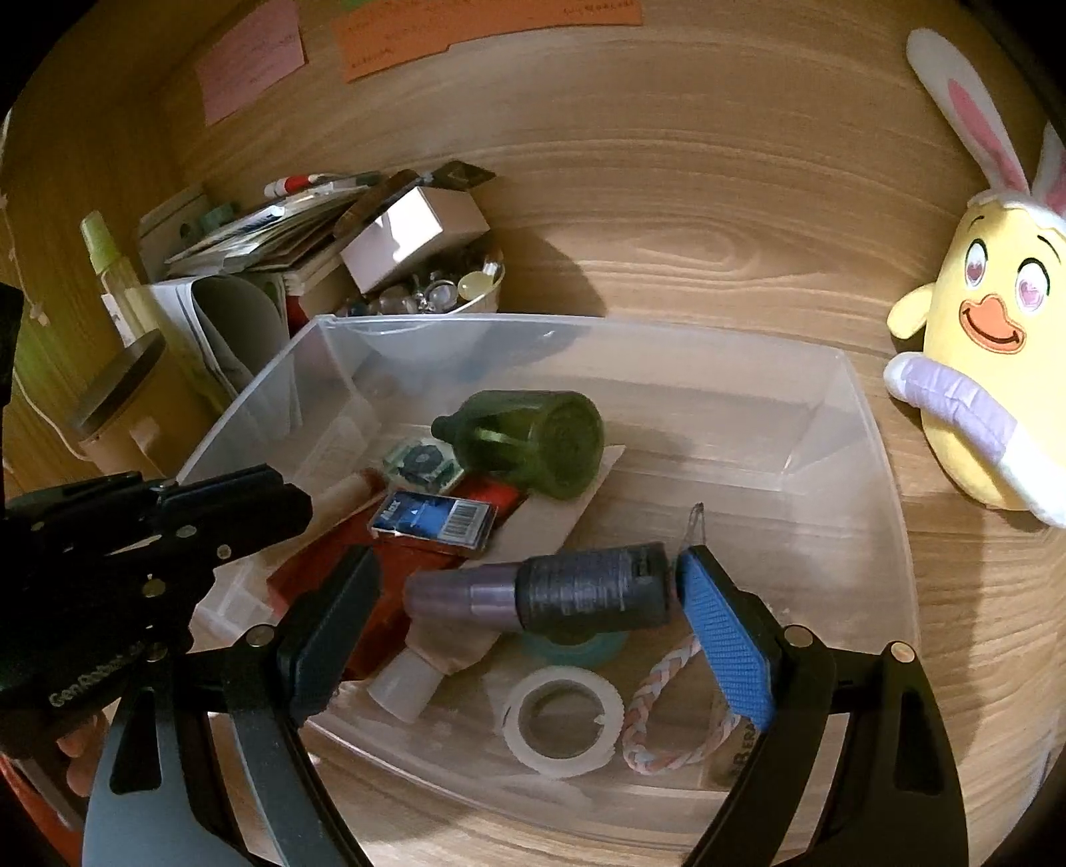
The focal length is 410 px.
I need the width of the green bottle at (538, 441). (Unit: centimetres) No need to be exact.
4

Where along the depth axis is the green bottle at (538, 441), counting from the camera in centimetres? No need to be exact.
15

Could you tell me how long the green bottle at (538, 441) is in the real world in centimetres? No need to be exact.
7

